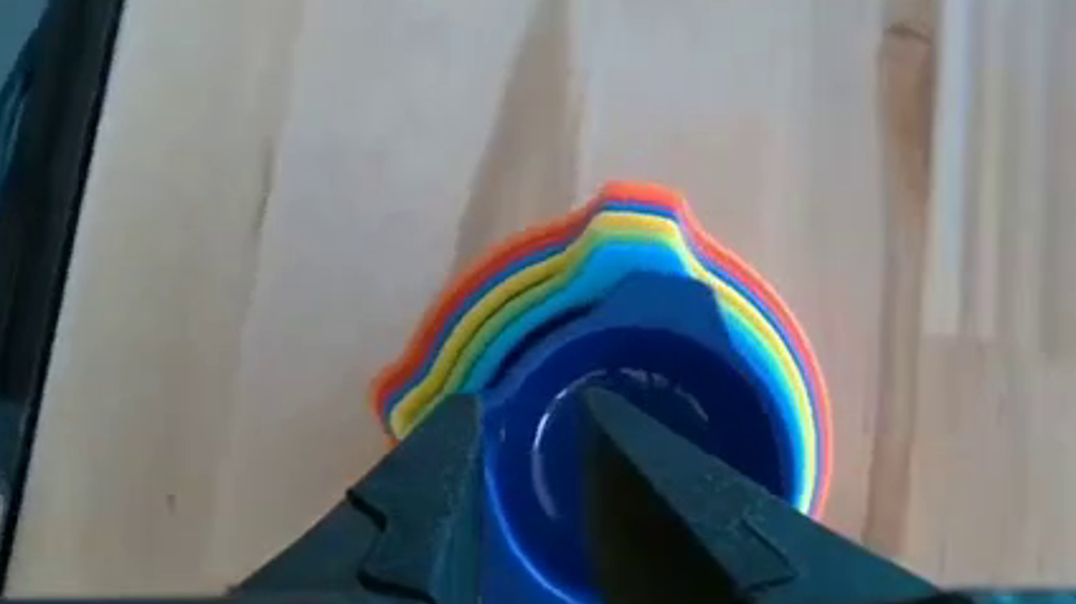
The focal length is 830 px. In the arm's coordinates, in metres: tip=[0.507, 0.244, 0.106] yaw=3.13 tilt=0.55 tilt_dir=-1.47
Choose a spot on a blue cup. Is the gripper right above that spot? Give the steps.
Blue cup: pixel (681, 407)
Spot straight below the gripper: (534, 427)
Offset right in the picture ~ 0.027 m
Offset up in the picture ~ 0.003 m
Picture right, in the arm's axes = (cos(yaw), sin(yaw)) = (cos(3.13), sin(3.13)) = (-1.000, 0.012)
Picture up, in the arm's axes = (-sin(yaw), cos(yaw)) = (-0.012, -1.000)
Move = offset right * picture right + offset up * picture up = 0.027 * (-1.000, 0.012) + 0.003 * (-0.012, -1.000) = (-0.027, -0.003) m
Goal = tip + move = (0.507, 0.244) + (-0.027, -0.003) = (0.480, 0.241) m
Distance to move = sqrt((-0.027)**2 + (-0.003)**2) = 0.027 m
Lined up (within 0.02 m)? 0.027 >= 0.02, so no
